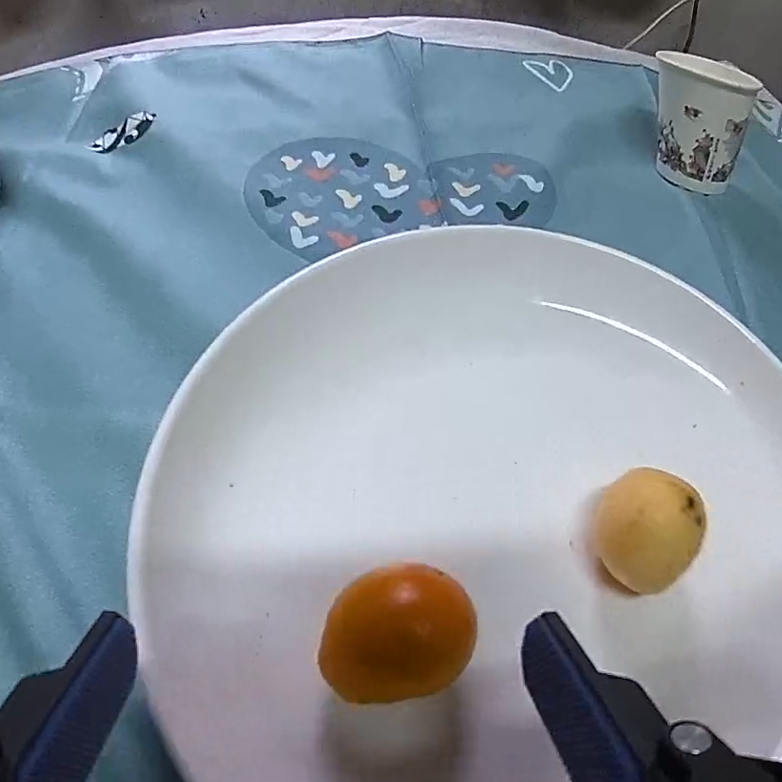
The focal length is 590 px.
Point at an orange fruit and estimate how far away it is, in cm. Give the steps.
Location: (399, 637)
Endpoints: (322, 633), (476, 633)
Apparent span = 476 − 322 = 154 px
Real span ≈ 3.9 cm
Depth = focal length × real span / apparent span = 590 × 3.9 / 154 = 14.9 cm
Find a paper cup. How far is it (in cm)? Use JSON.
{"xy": [706, 97], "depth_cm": 23.9}
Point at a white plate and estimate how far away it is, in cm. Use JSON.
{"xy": [435, 395], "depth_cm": 21.0}
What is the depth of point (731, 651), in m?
0.16
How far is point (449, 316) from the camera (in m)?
0.22
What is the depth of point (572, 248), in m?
0.21
